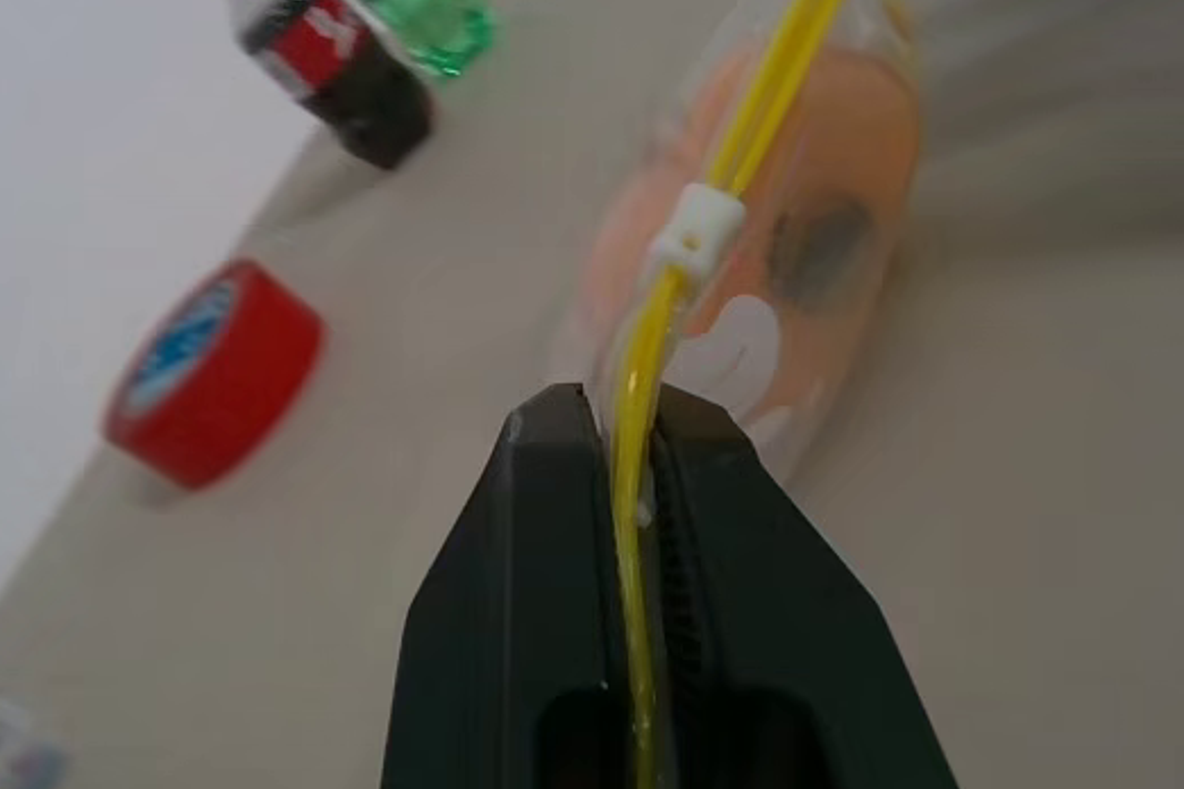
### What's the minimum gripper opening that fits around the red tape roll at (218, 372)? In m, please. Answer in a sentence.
To grasp the red tape roll at (218, 372), the gripper must open about 0.097 m.

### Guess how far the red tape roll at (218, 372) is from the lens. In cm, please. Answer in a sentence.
In camera coordinates, the red tape roll at (218, 372) has a depth of 38.5 cm.

